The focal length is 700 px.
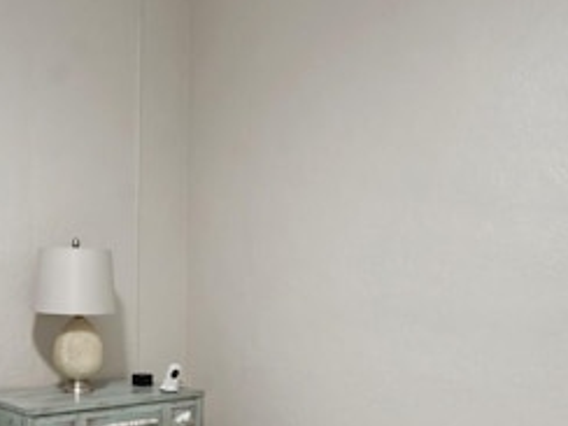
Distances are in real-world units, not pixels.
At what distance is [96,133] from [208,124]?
0.55m

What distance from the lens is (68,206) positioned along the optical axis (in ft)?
9.44

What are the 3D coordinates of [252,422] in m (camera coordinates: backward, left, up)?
(-2.96, 0.14, -0.89)

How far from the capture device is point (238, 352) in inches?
120

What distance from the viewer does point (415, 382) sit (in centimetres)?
247

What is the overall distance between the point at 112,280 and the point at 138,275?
324mm

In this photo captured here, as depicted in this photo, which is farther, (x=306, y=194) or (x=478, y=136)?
(x=306, y=194)

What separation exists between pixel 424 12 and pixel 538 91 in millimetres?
509

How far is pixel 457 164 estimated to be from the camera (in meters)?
2.44

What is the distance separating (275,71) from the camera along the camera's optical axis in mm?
3033

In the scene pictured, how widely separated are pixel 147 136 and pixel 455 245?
1485 mm

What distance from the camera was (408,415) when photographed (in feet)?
8.14

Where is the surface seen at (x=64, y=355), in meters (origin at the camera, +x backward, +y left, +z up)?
(-2.58, 0.85, -0.55)

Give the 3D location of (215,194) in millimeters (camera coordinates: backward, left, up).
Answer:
(-3243, 329, 82)

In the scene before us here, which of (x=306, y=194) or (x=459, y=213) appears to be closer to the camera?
(x=459, y=213)

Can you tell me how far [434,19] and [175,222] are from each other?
142 centimetres

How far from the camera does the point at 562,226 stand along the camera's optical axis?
2.20 metres

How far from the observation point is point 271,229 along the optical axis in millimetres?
2977

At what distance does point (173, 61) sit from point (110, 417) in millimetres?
1757

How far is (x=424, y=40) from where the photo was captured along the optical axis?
257cm

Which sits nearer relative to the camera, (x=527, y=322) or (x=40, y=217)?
(x=527, y=322)
